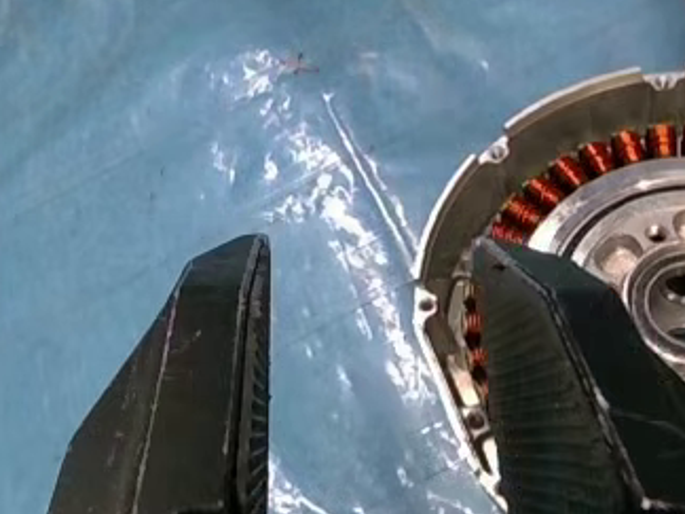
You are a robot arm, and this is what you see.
Operator: What's the depth to the point at (41, 343)?
(a) 373 mm
(b) 217 mm
Robot: (b)
Operator: Where along the depth axis is the point at (643, 43), counting from the camera?
(a) 104 mm
(b) 215 mm
Robot: (b)
Operator: How far away from the viewer does the point at (305, 87) sit?
(a) 236 mm
(b) 115 mm
Robot: (a)
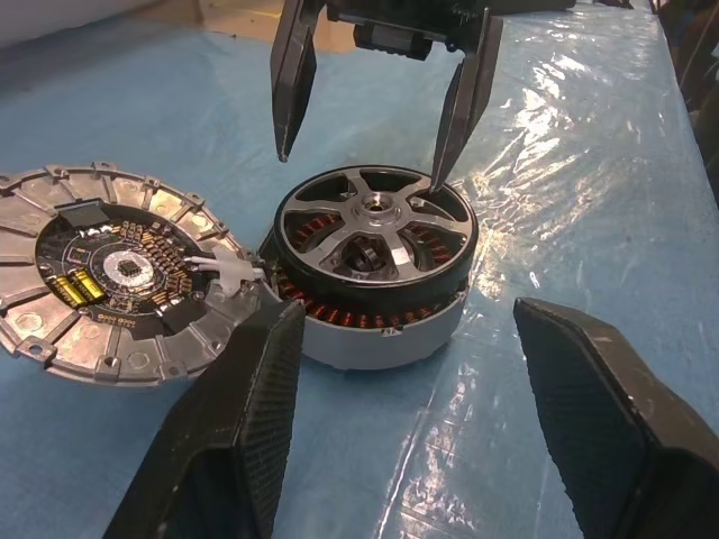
Operator: What's the depth to the point at (402, 177)?
(a) 135 mm
(b) 89 mm
(c) 203 mm
Robot: (c)
Operator: Where along the depth axis is the point at (101, 350), counting from the camera?
(a) 193 mm
(b) 320 mm
(c) 116 mm
(d) 70 mm
Robot: (c)
Operator: How far away from the viewer does the point at (391, 518) sit?
(a) 284 mm
(b) 148 mm
Robot: (b)
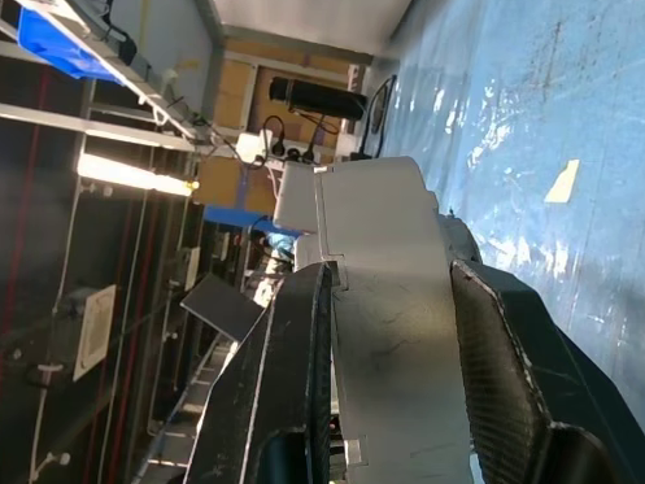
Operator: What's the depth to the point at (448, 327)?
(a) 96 mm
(b) 180 mm
(c) 340 mm
Robot: (a)
Operator: Where along the depth axis is the point at (487, 296), counting from the camera?
(a) 9 mm
(b) 80 mm
(c) 39 mm
(d) 19 mm
Robot: (b)
Operator: How far away from the viewer does the point at (322, 271) sit?
(a) 90 mm
(b) 51 mm
(c) 29 mm
Robot: (a)
